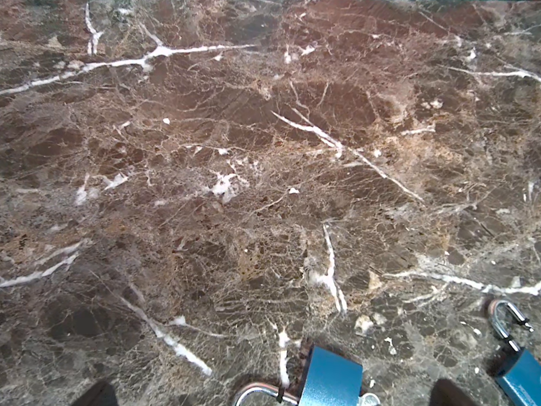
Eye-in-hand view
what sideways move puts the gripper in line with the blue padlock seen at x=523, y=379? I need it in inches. 7.8 inches right
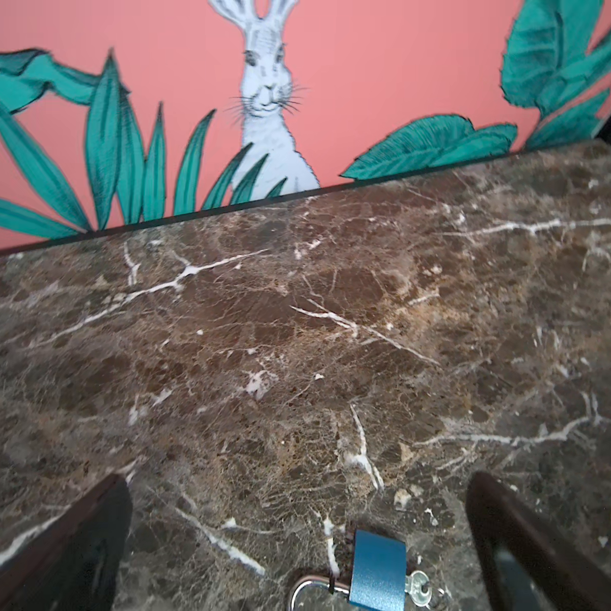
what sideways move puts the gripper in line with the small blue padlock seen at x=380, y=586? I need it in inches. 2.5 inches right
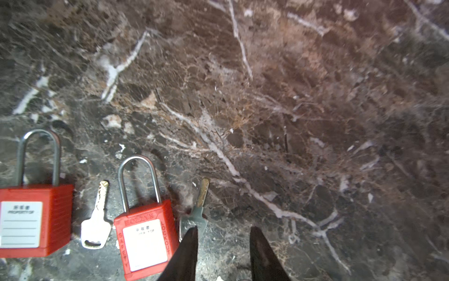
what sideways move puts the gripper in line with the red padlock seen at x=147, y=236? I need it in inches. 2.2 inches left
